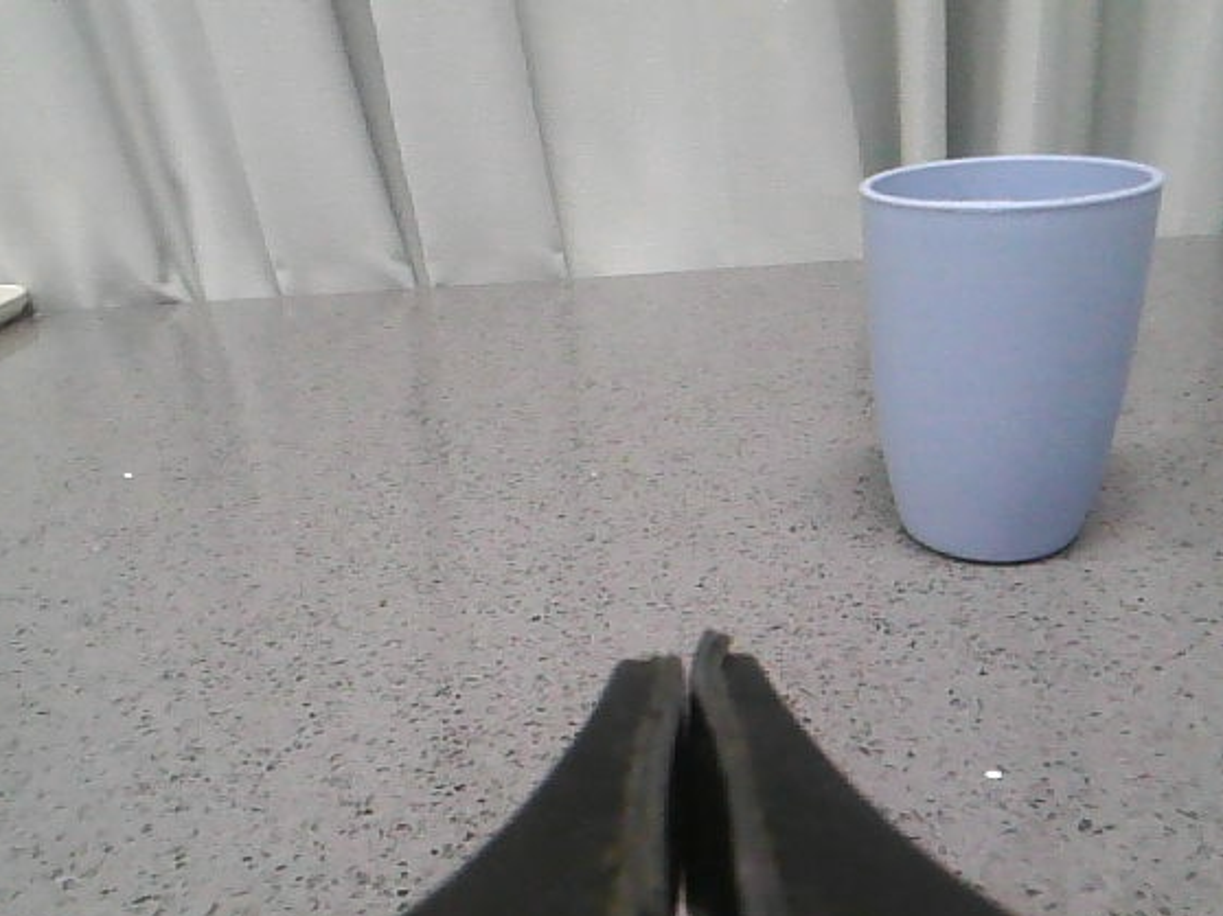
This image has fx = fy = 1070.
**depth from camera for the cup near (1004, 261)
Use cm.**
26.1cm

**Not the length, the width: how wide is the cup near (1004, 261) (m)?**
0.067m

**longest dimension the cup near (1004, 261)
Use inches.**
4.7in

